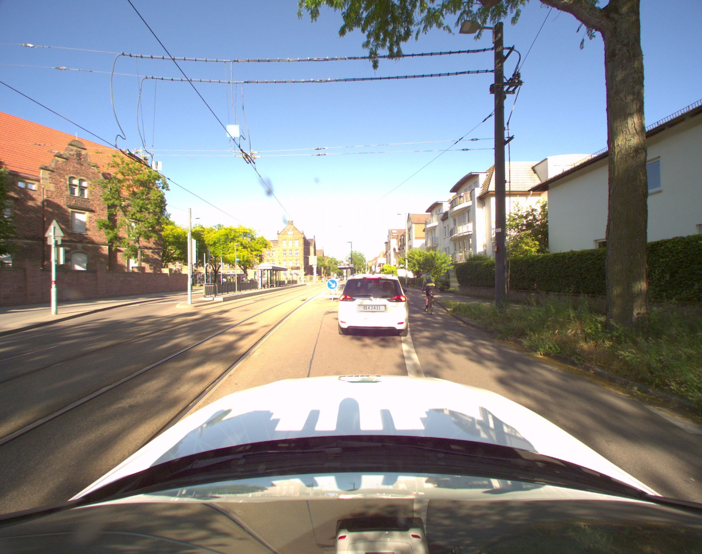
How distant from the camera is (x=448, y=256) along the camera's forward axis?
109 ft

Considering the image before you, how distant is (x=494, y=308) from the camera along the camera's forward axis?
757 cm

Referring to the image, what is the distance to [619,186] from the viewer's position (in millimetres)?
4562

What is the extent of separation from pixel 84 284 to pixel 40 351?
18221 millimetres

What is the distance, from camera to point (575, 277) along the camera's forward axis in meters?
9.32

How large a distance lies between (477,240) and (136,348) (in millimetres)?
25340

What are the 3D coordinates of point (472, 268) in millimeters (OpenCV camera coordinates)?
(7449, -429, 16794)

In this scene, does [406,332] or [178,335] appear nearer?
[406,332]

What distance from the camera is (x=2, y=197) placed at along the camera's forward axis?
15.9m

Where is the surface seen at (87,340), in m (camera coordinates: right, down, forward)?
(-7.19, 1.73, 7.04)

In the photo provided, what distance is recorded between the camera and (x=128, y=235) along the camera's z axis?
1325 inches

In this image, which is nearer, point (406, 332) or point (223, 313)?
point (406, 332)

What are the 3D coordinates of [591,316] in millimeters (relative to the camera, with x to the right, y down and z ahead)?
(4267, 743, 4758)

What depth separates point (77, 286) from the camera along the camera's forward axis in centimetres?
1843

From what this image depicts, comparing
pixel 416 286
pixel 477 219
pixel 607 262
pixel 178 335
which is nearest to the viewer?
pixel 607 262

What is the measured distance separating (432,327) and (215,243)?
58996 millimetres

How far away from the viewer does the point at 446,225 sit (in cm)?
3352

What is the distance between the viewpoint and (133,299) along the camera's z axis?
67.6 feet

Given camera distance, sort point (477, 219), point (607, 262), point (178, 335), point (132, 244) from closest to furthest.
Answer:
1. point (607, 262)
2. point (178, 335)
3. point (477, 219)
4. point (132, 244)

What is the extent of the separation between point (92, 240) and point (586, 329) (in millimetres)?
45063

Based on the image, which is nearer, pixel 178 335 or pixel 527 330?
pixel 527 330

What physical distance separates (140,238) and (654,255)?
48083mm

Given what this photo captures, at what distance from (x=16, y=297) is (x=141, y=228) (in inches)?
756
